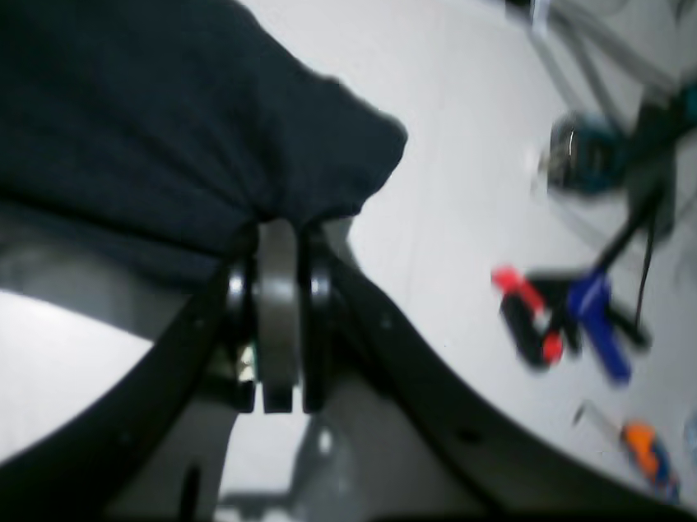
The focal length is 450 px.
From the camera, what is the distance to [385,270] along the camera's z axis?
42.3 cm

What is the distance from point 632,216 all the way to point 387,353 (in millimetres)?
547

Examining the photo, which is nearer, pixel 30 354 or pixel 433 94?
pixel 30 354

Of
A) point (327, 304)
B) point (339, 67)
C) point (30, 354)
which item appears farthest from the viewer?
point (339, 67)

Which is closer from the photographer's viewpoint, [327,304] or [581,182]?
[327,304]

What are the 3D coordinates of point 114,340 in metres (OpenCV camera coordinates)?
(-0.186, 0.064, 0.337)

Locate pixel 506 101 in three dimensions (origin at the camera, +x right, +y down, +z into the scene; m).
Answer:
(0.164, -0.169, 0.511)

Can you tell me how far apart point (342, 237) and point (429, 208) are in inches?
3.80

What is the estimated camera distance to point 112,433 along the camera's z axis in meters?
0.05

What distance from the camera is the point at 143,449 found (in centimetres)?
5.1

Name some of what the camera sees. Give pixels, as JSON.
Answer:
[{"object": "shirt", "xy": [48, 111]}]

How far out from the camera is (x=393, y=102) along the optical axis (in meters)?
0.46

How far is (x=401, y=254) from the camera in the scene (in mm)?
433

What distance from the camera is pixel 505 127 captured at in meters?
0.50

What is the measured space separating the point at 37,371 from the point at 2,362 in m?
0.03

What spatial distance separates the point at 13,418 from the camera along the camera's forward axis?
0.31 m

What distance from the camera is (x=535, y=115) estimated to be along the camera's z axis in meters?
0.52

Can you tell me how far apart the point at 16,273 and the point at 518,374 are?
0.45 m
